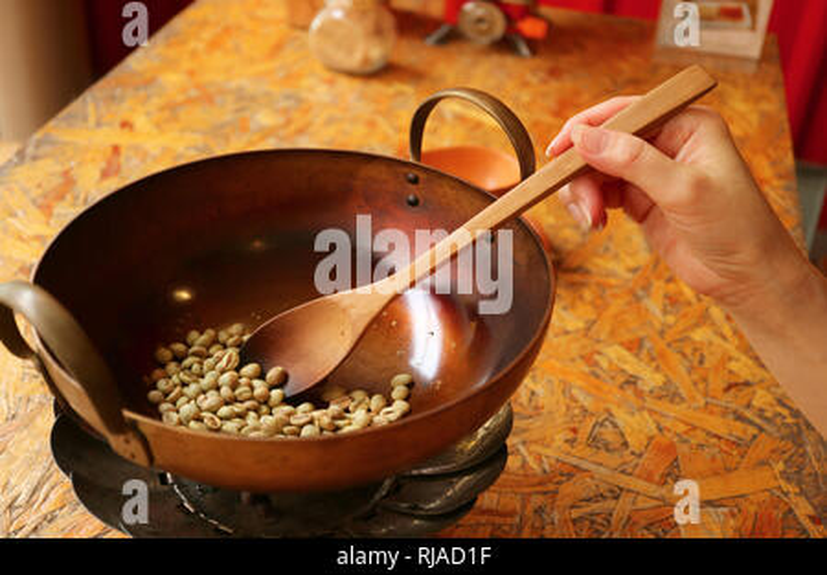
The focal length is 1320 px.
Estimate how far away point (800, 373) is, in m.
0.719
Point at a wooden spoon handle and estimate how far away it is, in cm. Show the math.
Pixel: (561, 169)
Endpoints: (392, 283), (708, 74)
Span in pixels = sqrt((708 - 392)**2 + (283 - 74)**2) = 379 px
Actual span ~ 18.8 cm
Distance from the camera = focal length * actual span / span in pixels = 1320 * 18.8 / 379 = 65.5 cm
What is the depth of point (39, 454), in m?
0.697
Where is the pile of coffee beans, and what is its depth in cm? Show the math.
Pixel: (256, 394)
Endpoints: (149, 375), (408, 412)
Span in pixels = sqrt((408 - 149)**2 + (412 - 375)**2) = 262 px
Actual span ~ 13.4 cm
Distance from the camera = focal length * actual span / span in pixels = 1320 * 13.4 / 262 = 67.5 cm
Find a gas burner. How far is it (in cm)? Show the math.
Pixel: (287, 511)
Endpoints: (78, 493), (493, 482)
Span in pixels = sqrt((493 - 78)**2 + (493 - 482)**2) = 415 px
Actual span ~ 20.1 cm
Distance from the camera = focal length * actual span / span in pixels = 1320 * 20.1 / 415 = 63.9 cm
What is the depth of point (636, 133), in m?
0.655
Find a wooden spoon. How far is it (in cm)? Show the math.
Pixel: (355, 309)
Endpoints: (245, 360), (704, 74)
Span in pixels = sqrt((704 - 245)**2 + (360 - 74)**2) = 541 px
Actual span ~ 27.9 cm
Distance from the camera = focal length * actual span / span in pixels = 1320 * 27.9 / 541 = 68.1 cm
